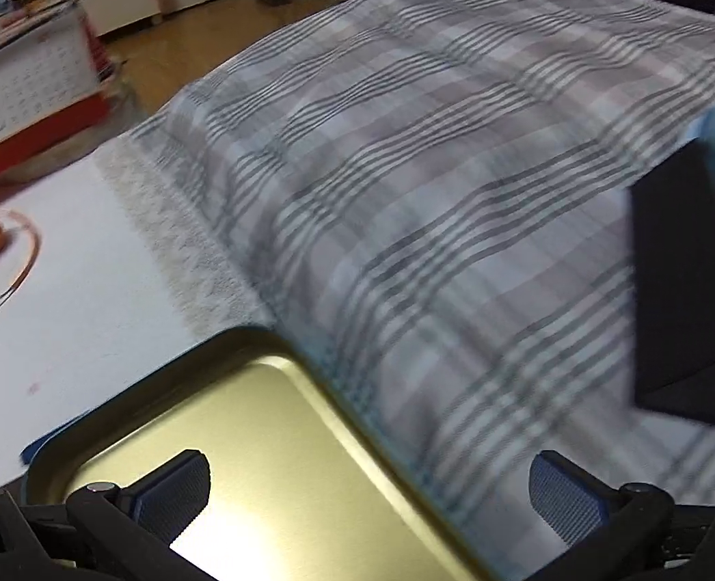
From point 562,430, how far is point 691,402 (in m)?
0.061

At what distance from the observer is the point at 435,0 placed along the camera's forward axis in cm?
51.9

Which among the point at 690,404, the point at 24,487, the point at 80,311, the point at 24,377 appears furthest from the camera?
the point at 80,311

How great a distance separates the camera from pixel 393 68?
1.413ft

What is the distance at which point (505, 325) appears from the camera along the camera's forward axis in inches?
9.39

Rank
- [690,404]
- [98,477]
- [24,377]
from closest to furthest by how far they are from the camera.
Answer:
[690,404] → [98,477] → [24,377]

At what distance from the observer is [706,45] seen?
406 mm

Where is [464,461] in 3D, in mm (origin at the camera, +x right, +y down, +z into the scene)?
(50, 80, 226)

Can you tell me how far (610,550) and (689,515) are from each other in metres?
0.026

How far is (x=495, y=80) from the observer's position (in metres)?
0.394

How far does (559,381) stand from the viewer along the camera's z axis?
0.701 feet

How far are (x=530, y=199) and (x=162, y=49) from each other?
205.9 centimetres

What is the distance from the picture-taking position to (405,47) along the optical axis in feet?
1.494

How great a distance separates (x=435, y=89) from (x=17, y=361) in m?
0.420

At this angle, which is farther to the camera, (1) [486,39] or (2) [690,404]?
(1) [486,39]

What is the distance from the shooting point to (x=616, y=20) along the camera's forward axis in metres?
0.499

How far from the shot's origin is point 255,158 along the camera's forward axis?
39.7 cm

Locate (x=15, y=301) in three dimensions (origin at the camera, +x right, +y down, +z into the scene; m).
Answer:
(-0.336, 0.003, 0.420)

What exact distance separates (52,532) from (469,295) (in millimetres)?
218

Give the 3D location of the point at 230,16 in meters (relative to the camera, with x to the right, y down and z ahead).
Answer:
(-0.583, -1.260, 2.046)

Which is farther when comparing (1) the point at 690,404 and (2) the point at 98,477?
(2) the point at 98,477

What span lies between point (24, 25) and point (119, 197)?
295 mm
